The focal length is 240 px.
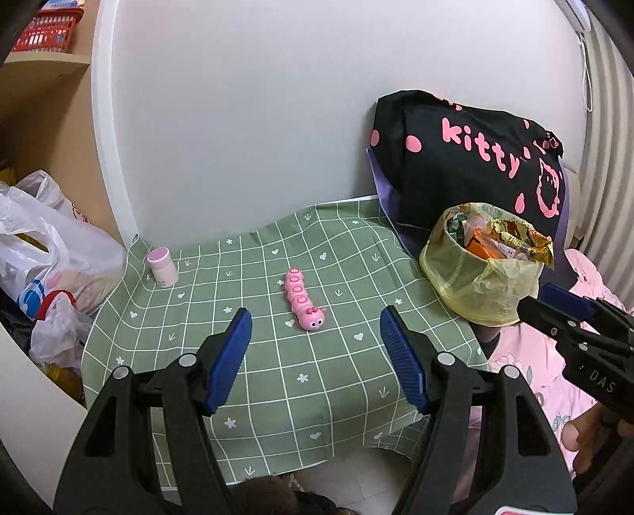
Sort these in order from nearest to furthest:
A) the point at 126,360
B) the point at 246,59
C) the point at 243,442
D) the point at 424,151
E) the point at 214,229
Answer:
the point at 243,442 < the point at 126,360 < the point at 246,59 < the point at 424,151 < the point at 214,229

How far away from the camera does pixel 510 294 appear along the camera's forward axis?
0.928 feet

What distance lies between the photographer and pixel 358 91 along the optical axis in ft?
1.401

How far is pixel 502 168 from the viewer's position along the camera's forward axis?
453mm

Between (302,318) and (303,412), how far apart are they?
0.141 metres

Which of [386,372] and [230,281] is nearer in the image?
[386,372]

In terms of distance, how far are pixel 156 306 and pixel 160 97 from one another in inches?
15.92

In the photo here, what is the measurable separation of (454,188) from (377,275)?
254 mm

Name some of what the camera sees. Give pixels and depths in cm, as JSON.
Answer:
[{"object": "small pink bottle", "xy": [162, 267], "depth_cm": 40.3}, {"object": "yellow bag", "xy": [481, 273], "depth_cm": 30.4}, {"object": "pink caterpillar toy", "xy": [303, 301], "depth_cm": 36.9}, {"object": "green checked tablecloth", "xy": [317, 376], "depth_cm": 29.0}]

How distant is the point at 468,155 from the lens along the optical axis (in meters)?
0.436

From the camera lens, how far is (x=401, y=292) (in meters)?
0.414

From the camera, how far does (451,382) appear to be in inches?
2.37

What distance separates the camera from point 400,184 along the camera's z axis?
0.468m

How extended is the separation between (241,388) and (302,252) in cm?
30.5

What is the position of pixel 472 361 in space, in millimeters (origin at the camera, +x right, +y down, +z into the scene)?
(253, 171, 301)

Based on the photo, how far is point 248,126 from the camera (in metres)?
0.420

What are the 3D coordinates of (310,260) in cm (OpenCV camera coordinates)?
(-0.7, 1.2, 49.6)

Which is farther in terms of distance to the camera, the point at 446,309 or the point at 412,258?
the point at 412,258
